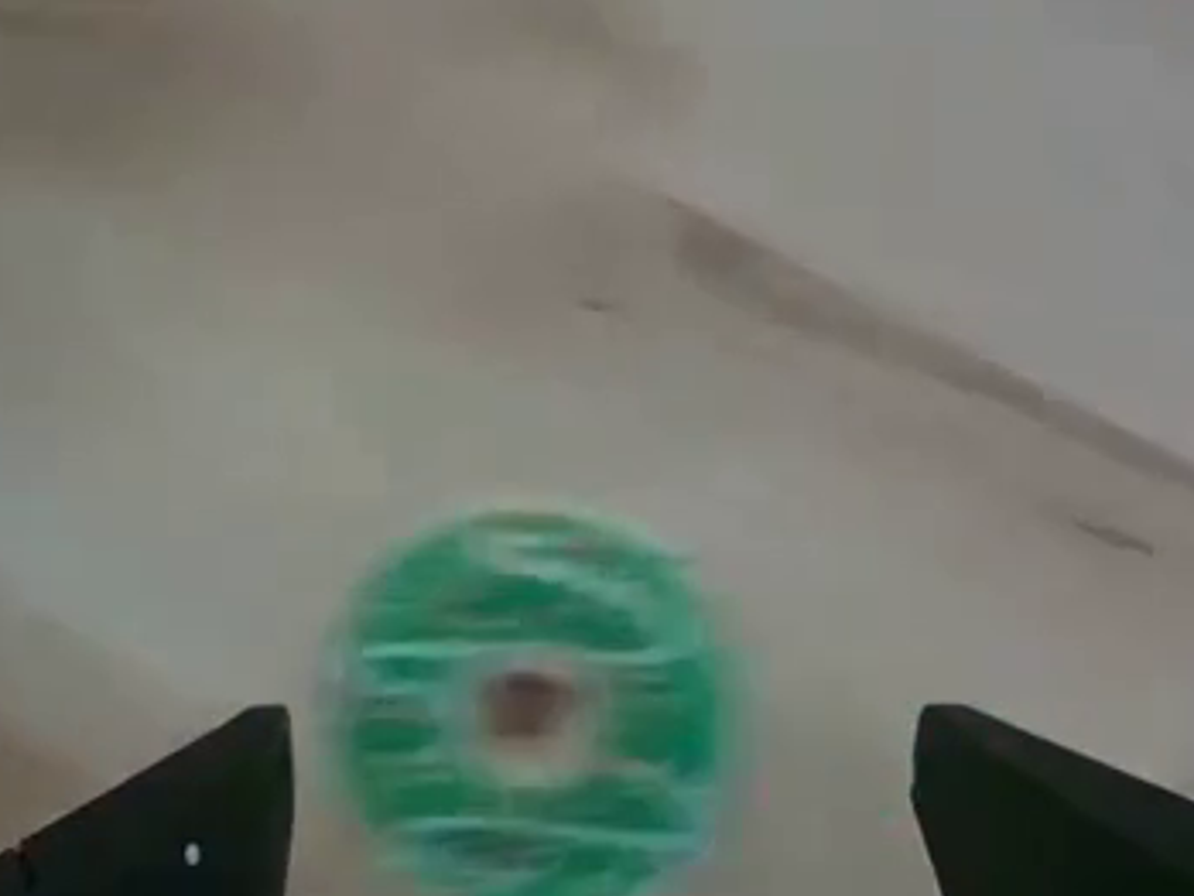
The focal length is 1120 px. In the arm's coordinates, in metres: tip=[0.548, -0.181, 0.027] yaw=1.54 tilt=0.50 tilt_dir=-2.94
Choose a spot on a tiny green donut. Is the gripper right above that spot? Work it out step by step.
Tiny green donut: pixel (531, 719)
Where the gripper would land: (615, 735)
Error right in the picture ≈ -0.010 m
Error up in the picture ≈ 0.002 m
Picture right, in the arm's axes = (cos(yaw), sin(yaw)) = (cos(1.54), sin(1.54)) = (0.031, 1.000)
Picture up, in the arm's axes = (-sin(yaw), cos(yaw)) = (-1.000, 0.031)
Move = error right × picture right + error up × picture up = -0.010 × (0.031, 1.000) + 0.002 × (-1.000, 0.031) = (-0.002, -0.010) m
Target = tip + move = (0.548, -0.181) + (-0.002, -0.010) = (0.546, -0.191) m
Length of the move = √((-0.002)² + (-0.010)²) = 0.010 m
Lined up (within 0.02 m)? 0.010 < 0.02, so yes
